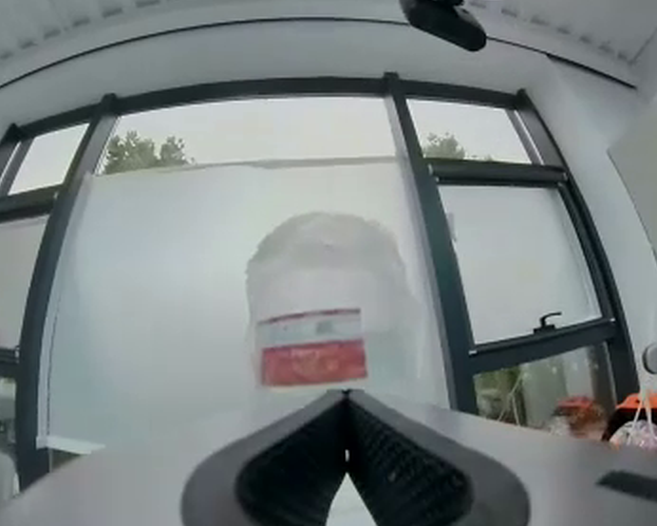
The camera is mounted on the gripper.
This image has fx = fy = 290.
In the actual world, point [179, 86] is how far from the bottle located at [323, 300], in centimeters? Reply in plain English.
167.8 cm or so.
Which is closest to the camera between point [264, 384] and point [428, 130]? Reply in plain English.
Point [264, 384] is nearer.
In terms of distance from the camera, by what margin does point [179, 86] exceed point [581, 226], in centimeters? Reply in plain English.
My estimate is 25.0 cm.
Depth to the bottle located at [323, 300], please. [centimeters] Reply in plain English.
It's about 39.4 cm away.
